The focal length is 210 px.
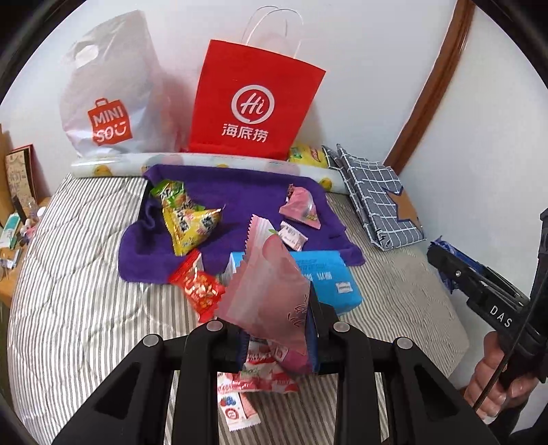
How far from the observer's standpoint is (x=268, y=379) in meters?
0.167

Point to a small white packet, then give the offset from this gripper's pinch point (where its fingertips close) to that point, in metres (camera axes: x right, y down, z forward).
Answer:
(291, 236), offset (0.021, -0.029, 0.192)

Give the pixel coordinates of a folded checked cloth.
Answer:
(373, 199)

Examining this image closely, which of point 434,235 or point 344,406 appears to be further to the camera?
point 434,235

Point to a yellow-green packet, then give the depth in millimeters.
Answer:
(185, 219), 254 millimeters

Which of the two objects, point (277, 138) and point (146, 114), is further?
point (277, 138)

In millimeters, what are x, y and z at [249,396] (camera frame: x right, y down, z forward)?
(-31, 176, 176)

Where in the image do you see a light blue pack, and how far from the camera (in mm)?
[329,277], 251 mm

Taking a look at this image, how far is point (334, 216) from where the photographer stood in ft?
1.267

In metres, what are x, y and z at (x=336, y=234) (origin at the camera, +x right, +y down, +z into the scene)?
(0.105, 0.003, 0.367)

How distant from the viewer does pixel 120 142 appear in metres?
0.289

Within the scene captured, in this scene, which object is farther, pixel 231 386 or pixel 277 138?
pixel 277 138

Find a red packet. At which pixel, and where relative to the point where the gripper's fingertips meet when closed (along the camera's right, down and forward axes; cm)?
[199,288], offset (-8.6, 2.5, 8.3)

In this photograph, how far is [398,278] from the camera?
0.393 m

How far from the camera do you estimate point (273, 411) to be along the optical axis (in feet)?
0.556

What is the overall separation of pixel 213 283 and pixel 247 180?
248 millimetres

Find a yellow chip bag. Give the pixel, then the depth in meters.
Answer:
[307, 156], 0.529 meters

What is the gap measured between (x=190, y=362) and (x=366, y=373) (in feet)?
0.183

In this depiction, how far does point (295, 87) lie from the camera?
34.1 centimetres

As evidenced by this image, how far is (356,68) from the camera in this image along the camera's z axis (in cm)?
42.9

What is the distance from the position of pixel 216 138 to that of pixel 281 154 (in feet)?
0.501

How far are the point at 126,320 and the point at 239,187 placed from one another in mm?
310

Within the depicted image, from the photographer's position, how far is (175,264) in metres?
0.221
